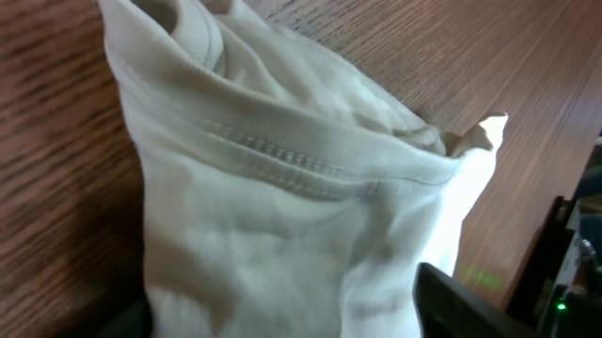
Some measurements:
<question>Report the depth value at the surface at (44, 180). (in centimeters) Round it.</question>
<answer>Approx. 7 cm.</answer>
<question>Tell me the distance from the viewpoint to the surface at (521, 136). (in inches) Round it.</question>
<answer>Approx. 11 in.</answer>
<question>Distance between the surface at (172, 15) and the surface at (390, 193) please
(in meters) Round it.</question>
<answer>Approx. 0.09 m.</answer>
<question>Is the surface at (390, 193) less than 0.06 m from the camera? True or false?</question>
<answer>False.</answer>
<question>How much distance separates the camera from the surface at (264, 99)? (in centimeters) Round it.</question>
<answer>Approx. 8 cm.</answer>
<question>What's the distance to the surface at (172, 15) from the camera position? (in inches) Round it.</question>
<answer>Approx. 3 in.</answer>
